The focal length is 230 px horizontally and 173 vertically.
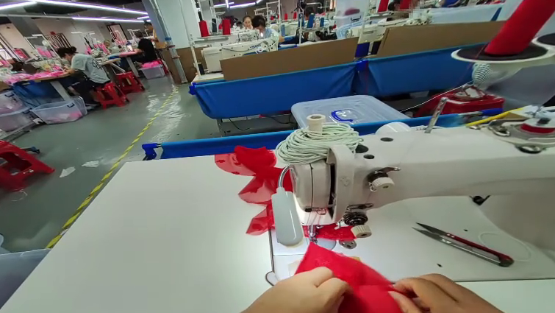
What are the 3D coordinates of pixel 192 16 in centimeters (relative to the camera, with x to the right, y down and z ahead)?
(-166.3, -352.2, 458.9)

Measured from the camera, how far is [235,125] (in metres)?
2.19

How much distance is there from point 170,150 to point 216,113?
120.6 cm

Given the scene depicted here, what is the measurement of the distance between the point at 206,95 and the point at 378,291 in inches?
63.52

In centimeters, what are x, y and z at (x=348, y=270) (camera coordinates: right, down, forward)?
(9.4, 20.4, 31.6)

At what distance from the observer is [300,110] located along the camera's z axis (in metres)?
1.31

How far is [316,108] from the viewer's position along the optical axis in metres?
1.32

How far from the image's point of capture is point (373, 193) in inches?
9.35

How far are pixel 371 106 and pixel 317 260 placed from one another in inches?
43.81

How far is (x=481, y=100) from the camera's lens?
1.86 meters

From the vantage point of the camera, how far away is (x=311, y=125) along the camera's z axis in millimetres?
233

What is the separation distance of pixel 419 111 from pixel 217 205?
2789 mm

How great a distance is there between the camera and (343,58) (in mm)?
1696

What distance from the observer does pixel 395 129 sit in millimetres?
336

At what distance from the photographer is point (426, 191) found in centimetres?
24.8

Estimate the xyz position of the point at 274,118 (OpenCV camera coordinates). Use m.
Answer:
(-0.047, -0.452, 2.213)
